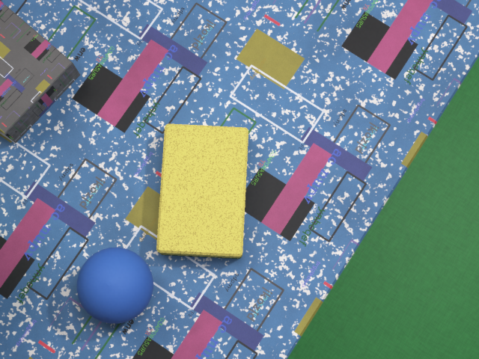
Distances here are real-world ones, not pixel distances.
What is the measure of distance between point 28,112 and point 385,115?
317 millimetres

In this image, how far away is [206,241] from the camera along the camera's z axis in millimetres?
664

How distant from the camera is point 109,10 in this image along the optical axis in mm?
729

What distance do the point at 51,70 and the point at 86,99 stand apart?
0.046m

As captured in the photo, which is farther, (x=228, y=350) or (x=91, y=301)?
(x=228, y=350)

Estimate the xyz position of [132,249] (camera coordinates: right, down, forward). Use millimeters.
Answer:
(-94, 62, 690)

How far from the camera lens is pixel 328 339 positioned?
1.422 metres

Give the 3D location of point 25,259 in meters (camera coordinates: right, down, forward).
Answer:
(-0.188, 0.070, 0.688)

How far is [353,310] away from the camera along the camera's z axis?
143.1cm

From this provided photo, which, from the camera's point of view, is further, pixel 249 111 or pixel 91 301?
pixel 249 111

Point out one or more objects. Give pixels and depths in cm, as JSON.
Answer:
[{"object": "sponge", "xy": [203, 191], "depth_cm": 67.1}]

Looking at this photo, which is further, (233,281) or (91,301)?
(233,281)

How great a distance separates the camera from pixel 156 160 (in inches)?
27.72

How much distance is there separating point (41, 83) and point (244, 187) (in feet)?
0.649

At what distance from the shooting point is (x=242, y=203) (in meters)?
0.670

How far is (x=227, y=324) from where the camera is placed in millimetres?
679

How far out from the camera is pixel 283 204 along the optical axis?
2.288ft

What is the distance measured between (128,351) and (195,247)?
10.9cm
